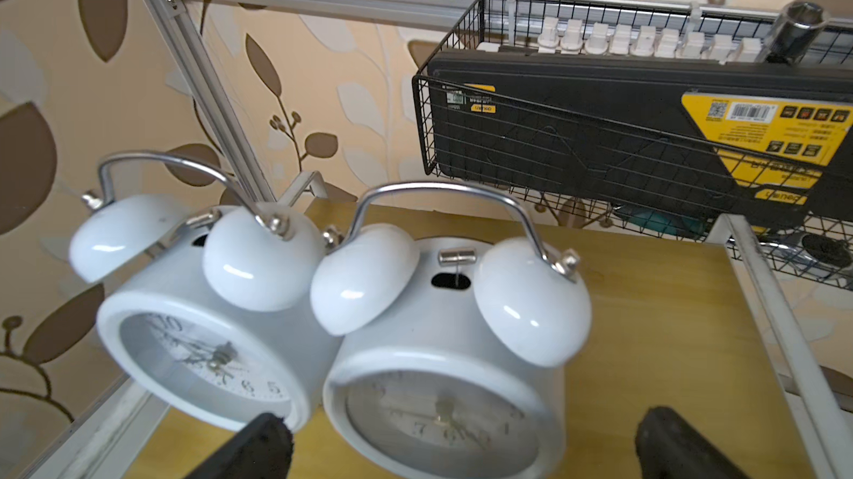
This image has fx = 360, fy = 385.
How far is the yellow label from where the fingertips are?
A: 9 inches B: 4 inches
A
How far is the black case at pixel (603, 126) from where the fingertips are?
A: 8 inches B: 3 inches C: 5 inches D: 2 inches
A
